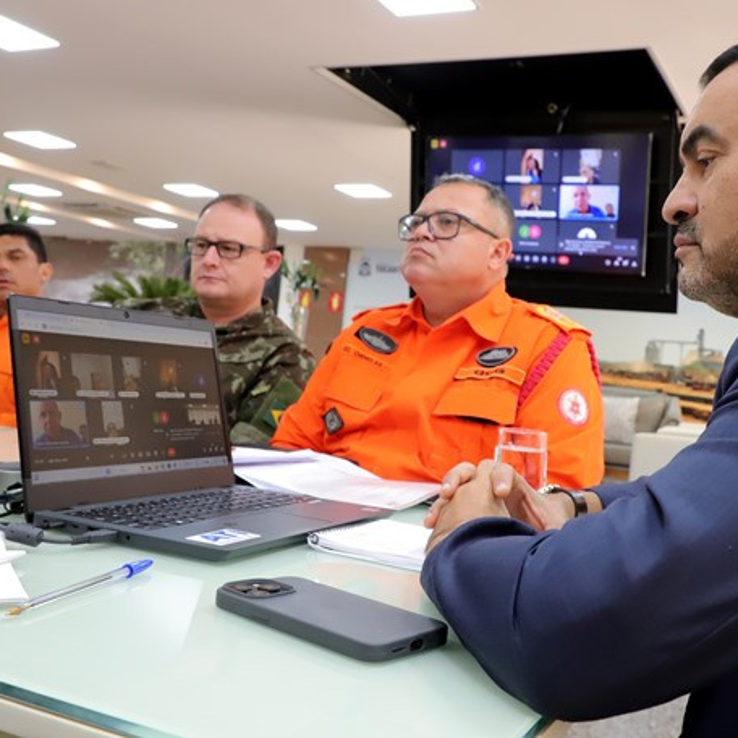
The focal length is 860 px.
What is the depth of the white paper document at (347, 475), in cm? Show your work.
Opposite edges: (232, 458), (437, 492)
True size across the line of sight: about 34.4 cm
Size in the image = sqrt((437 - 232)^2 + (492 - 458)^2) = 208 px
Distance = focal length * true size / size in the image = 860 * 34.4 / 208 = 142.2 cm
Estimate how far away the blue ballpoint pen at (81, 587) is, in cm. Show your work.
Opposite edges: (9, 611), (154, 562)
True size across the line of sight: about 13.0 cm
Size in the image = sqrt((154 - 9)^2 + (611 - 562)^2) = 153 px
Distance = focal length * true size / size in the image = 860 * 13.0 / 153 = 73.1 cm
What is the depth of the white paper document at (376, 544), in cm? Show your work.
Opposite edges: (309, 535), (424, 559)
True size across the line of sight: about 13.4 cm
Size in the image = sqrt((424 - 309)^2 + (559 - 535)^2) = 117 px
Distance = focal length * true size / size in the image = 860 * 13.4 / 117 = 98.5 cm
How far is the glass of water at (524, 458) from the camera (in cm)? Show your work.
Opposite edges: (534, 429), (534, 489)
True size across the line of sight: about 9.0 cm
Size in the image = 489 - 429 = 60 px
Distance = focal length * true size / size in the image = 860 * 9.0 / 60 = 129.0 cm
